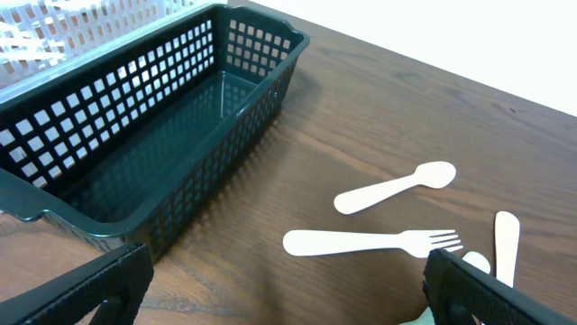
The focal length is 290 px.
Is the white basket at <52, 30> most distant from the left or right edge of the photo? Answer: right
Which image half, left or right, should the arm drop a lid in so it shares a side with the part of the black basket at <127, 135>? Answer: left
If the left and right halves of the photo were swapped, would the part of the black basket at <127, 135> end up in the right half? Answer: yes
